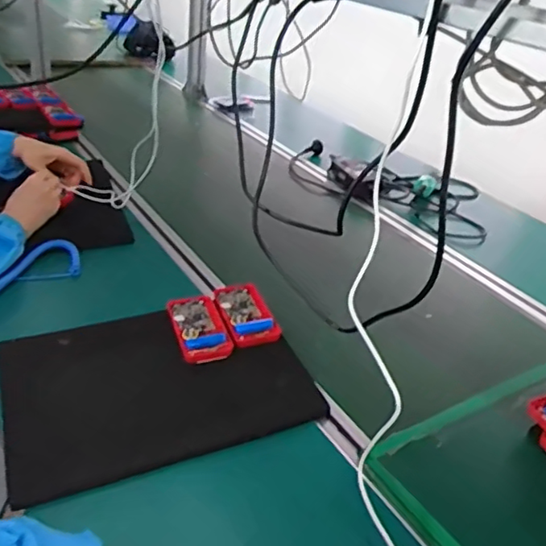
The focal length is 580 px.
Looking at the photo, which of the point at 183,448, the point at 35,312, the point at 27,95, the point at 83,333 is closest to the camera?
the point at 183,448

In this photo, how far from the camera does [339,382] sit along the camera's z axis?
4.502ft

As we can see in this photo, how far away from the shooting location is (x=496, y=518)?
66.9 cm

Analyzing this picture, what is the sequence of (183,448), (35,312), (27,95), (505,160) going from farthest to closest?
1. (505,160)
2. (27,95)
3. (35,312)
4. (183,448)

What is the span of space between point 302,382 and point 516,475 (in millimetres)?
266

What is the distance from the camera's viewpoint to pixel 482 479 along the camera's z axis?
2.234ft

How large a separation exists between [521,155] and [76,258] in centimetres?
188.3

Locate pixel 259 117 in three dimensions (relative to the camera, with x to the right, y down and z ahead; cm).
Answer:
(-4.0, -47.2, 174.4)

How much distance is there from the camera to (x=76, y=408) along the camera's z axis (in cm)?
77.4

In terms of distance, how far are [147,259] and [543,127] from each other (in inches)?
70.95

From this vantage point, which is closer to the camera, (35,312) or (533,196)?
(35,312)

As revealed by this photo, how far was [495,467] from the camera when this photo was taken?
2.213 feet

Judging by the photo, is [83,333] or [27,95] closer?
[83,333]

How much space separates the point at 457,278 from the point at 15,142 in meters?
0.83

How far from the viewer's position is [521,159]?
87.29 inches

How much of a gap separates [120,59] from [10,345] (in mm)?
1670

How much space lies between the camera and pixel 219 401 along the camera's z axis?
0.68 metres

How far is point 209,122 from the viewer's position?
176.7 cm

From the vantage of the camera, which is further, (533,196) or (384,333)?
(533,196)

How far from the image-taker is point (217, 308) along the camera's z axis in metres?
0.79

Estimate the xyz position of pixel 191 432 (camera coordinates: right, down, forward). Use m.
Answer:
(-0.091, 0.178, 0.644)

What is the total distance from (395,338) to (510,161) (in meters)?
1.51

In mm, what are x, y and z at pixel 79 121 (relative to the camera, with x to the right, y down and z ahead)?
(-455, -357, 1354)
